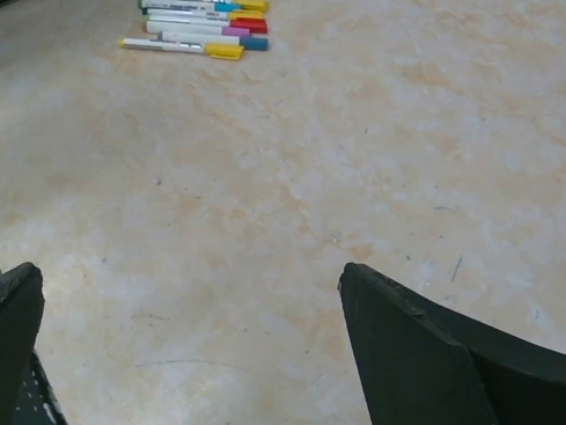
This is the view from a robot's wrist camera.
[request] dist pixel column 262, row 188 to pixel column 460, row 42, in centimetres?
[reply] 27.0 centimetres.
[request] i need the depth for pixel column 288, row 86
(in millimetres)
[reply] 519 millimetres.
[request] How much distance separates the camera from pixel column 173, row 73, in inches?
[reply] 20.7 inches.
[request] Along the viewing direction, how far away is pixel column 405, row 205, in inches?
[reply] 18.2 inches.
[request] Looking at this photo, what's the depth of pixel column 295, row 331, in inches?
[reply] 16.1 inches.
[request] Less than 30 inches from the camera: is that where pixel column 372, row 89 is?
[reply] Yes.
